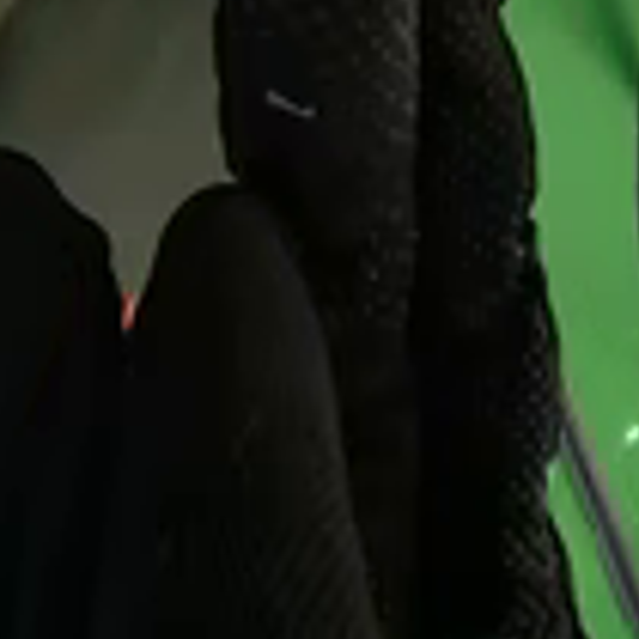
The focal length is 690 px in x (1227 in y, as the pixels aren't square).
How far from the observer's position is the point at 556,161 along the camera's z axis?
4.289 ft

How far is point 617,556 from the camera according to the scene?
0.51 metres

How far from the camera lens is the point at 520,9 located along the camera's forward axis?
129.7 centimetres

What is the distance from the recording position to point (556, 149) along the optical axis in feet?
4.28

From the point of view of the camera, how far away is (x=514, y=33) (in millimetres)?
1298
